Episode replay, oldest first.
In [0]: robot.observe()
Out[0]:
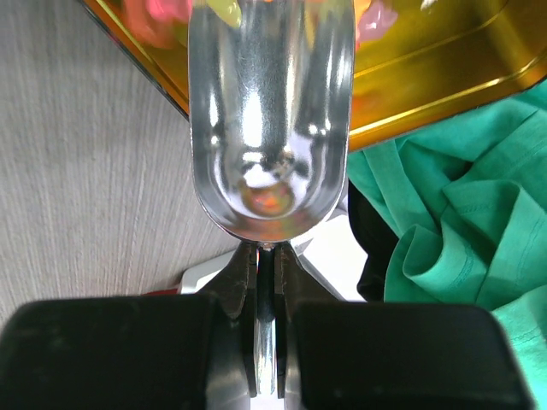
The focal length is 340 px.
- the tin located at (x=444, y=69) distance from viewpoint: 0.189m
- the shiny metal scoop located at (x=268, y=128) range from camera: 0.100m
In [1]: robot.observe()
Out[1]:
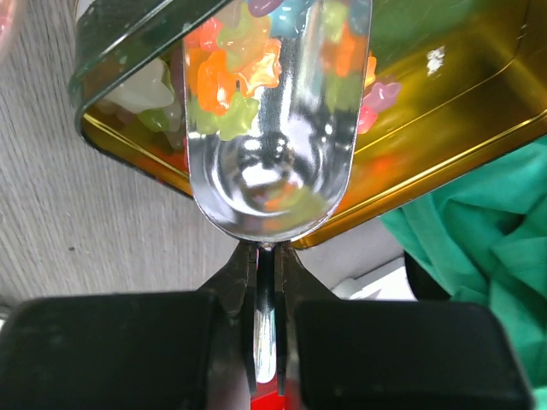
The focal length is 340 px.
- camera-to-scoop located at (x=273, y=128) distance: 0.101m
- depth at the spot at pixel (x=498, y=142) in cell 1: 0.190m
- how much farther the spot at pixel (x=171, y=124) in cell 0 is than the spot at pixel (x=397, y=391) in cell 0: 0.162m
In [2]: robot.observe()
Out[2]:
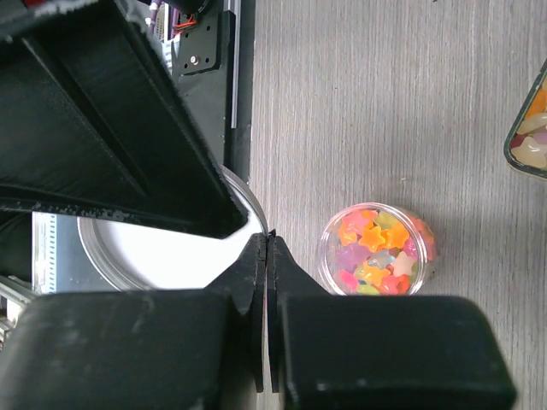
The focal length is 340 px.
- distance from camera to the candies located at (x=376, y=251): 0.273m
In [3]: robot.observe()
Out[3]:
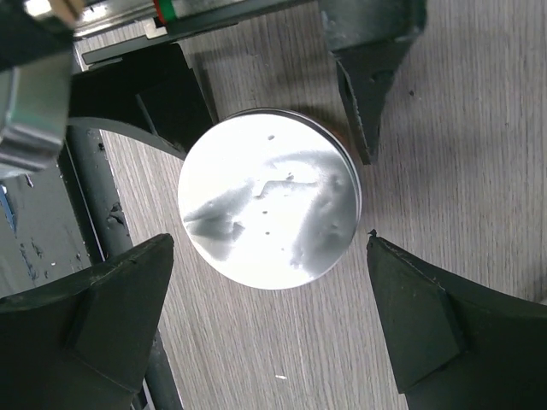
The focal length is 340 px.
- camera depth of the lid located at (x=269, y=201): 0.146m
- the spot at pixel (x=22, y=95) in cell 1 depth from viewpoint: 0.120m
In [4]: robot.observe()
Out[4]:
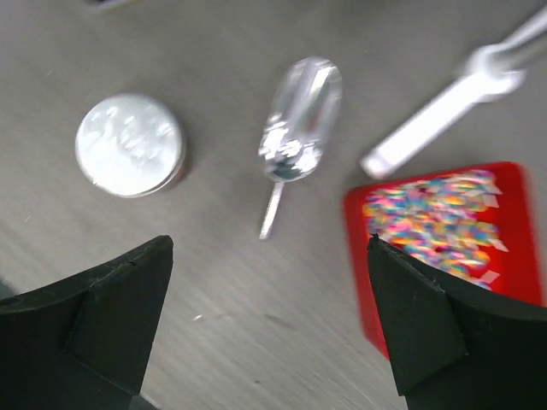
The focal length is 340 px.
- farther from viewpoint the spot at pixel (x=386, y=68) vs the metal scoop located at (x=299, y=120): the spot at pixel (x=386, y=68)
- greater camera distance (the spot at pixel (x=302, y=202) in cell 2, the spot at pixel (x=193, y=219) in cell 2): the spot at pixel (x=302, y=202) in cell 2
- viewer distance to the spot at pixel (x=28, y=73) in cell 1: 0.117m
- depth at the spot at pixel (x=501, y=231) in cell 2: 0.253m
